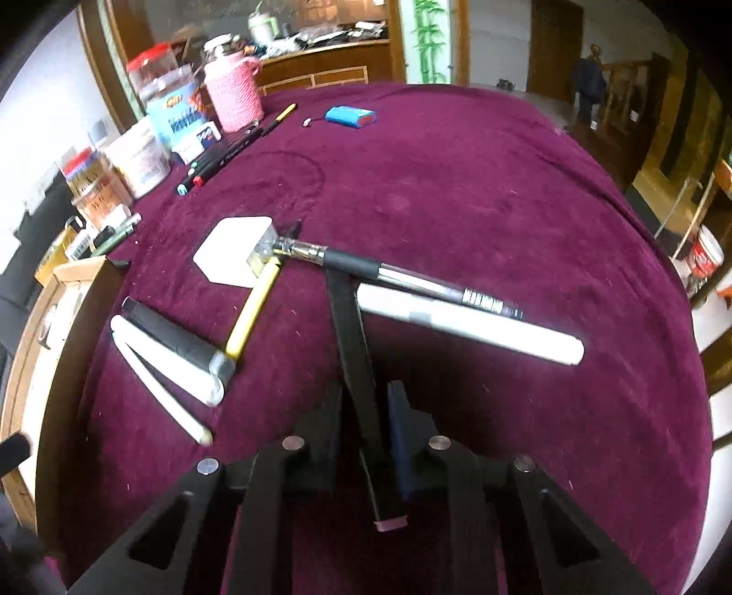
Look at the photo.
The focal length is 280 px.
(1) With respect to the white marker at (471, 327), does the pink cup appear down or up in the frame?
Solution: up
(2) With the camera as the reference point, is the blue battery pack farther or closer than the yellow pen at (254, 309)?
Solution: farther
(3) Direction check: does moving the white box at (233, 249) to the white marker at (471, 327) mean going left or right in the image?
Solution: right
(4) Moving the pink cup toward the white marker at (471, 327): is that a move to the left or to the right in this view?
Solution: right
